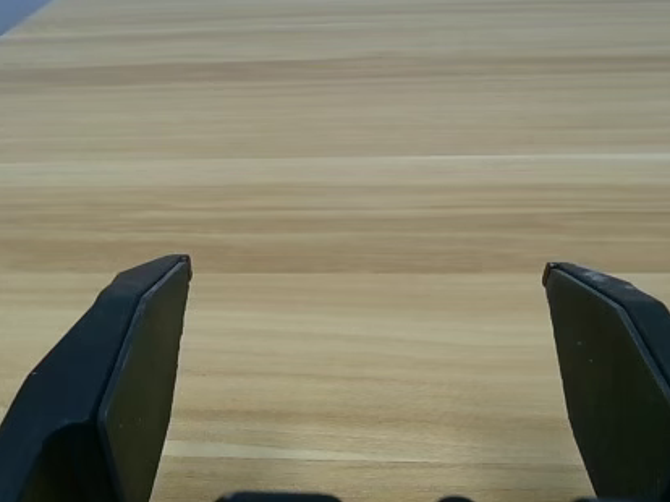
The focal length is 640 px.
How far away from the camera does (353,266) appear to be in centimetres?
22.5

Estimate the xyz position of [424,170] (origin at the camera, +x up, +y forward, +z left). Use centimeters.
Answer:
(3.5, 28.1, -3.9)

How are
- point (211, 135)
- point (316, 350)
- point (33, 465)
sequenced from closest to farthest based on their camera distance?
1. point (33, 465)
2. point (316, 350)
3. point (211, 135)

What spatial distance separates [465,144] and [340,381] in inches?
6.22

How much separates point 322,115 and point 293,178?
2.69 inches

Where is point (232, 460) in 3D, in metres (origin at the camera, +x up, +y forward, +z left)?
(-0.053, 0.161, 0.026)

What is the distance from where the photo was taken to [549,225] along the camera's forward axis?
24.3 centimetres

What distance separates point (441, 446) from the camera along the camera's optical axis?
16.2 cm

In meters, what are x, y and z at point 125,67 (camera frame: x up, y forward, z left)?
(0.116, 0.403, 0.133)

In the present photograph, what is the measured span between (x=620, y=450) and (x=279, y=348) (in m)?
0.116

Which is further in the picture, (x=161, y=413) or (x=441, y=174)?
(x=441, y=174)

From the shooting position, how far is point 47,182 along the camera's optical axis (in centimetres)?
28.1

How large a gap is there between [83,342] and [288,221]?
16.6 centimetres

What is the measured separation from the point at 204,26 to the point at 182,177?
231mm

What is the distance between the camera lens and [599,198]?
0.256 metres

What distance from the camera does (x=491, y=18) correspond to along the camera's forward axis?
459mm

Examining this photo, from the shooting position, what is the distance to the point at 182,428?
170mm

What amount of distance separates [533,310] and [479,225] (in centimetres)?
5.1

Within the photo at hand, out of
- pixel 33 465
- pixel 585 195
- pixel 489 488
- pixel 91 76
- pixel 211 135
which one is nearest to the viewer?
pixel 33 465

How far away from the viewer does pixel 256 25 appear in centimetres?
47.0

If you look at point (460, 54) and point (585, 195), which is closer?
point (585, 195)

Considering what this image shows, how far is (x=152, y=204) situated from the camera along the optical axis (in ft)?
0.866

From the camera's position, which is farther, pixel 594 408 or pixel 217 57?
pixel 217 57
